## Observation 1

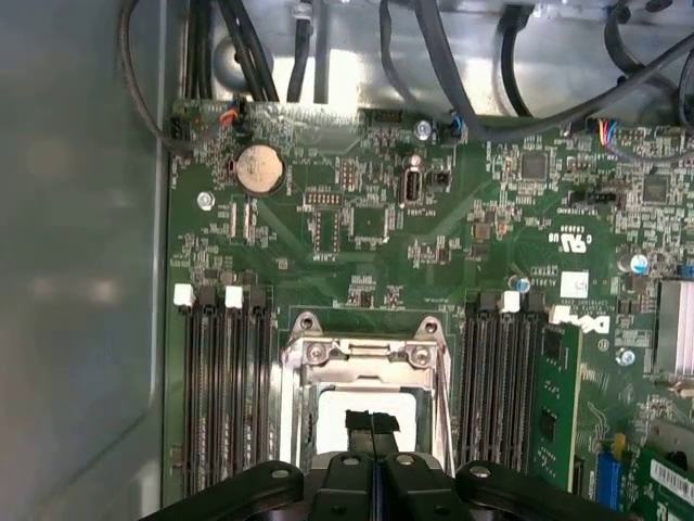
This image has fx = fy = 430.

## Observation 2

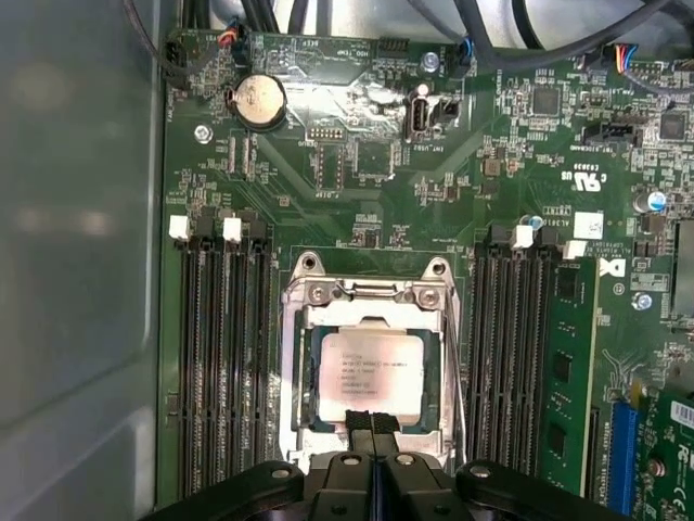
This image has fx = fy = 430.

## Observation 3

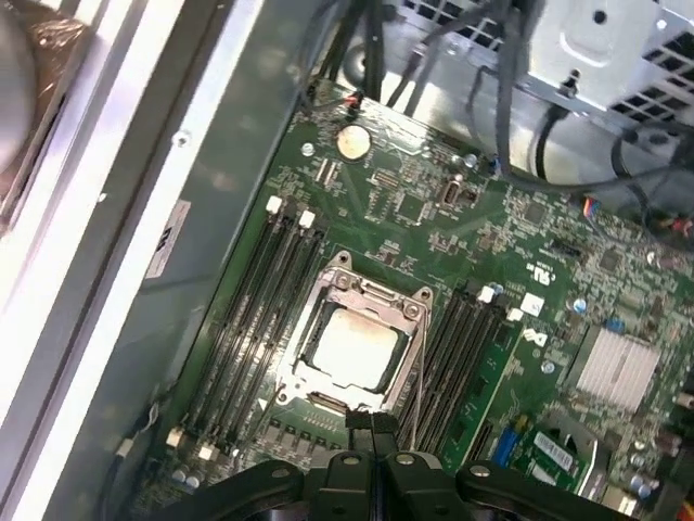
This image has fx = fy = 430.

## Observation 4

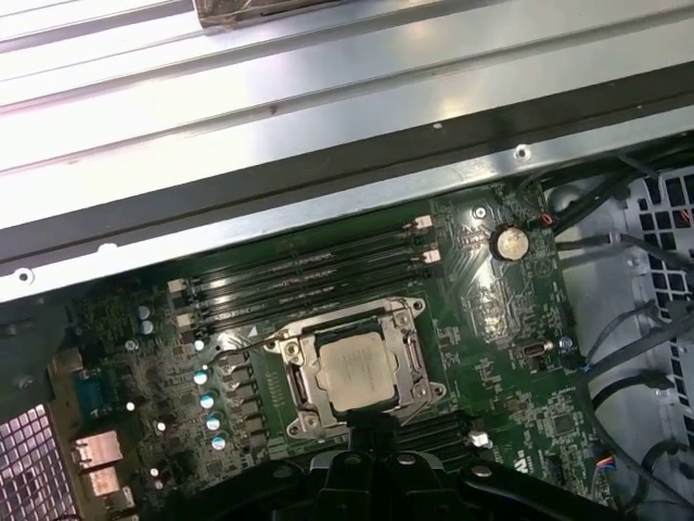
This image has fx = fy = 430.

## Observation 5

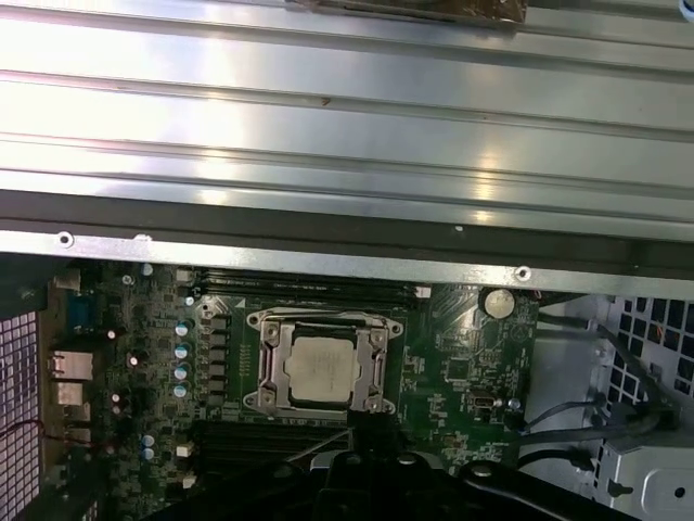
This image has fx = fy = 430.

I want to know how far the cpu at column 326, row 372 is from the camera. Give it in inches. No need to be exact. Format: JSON {"answer_in": 11}
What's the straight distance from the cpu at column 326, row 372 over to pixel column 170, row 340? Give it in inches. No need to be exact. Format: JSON {"answer_in": 4}
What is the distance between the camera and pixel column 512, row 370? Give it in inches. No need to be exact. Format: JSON {"answer_in": 12}
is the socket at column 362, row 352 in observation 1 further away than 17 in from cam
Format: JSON {"answer": false}
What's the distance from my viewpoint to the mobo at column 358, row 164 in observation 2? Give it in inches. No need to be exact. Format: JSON {"answer_in": 7}
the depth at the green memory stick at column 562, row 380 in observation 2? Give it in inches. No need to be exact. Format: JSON {"answer_in": 7}
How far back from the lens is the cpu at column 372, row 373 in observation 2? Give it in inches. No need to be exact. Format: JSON {"answer_in": 7}
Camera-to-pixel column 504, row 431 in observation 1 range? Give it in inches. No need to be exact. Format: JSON {"answer_in": 8}
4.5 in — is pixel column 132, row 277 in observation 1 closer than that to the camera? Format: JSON {"answer": false}
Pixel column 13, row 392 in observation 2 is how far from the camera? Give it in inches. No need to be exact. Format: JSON {"answer_in": 4}
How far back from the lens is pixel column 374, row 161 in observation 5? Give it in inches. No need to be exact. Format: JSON {"answer_in": 12}
